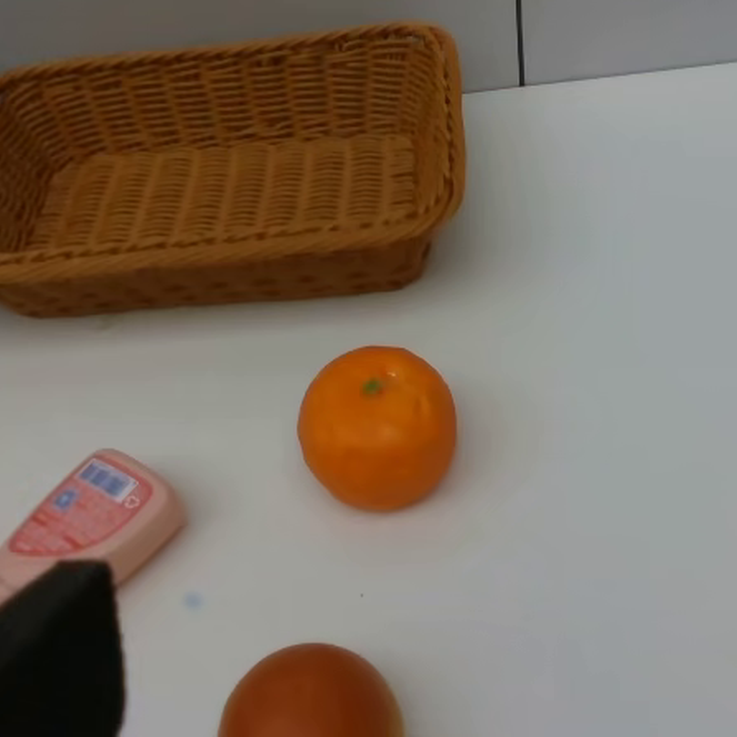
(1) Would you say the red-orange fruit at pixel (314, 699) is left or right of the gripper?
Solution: left
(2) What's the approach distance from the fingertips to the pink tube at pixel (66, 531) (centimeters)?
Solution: 26.3 centimeters
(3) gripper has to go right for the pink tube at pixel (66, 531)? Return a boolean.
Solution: false
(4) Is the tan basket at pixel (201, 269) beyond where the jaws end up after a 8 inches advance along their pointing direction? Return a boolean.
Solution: true
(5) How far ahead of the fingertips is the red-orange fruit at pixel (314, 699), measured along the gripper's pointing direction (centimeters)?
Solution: 15.9 centimeters
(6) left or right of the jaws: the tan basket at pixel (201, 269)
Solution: left
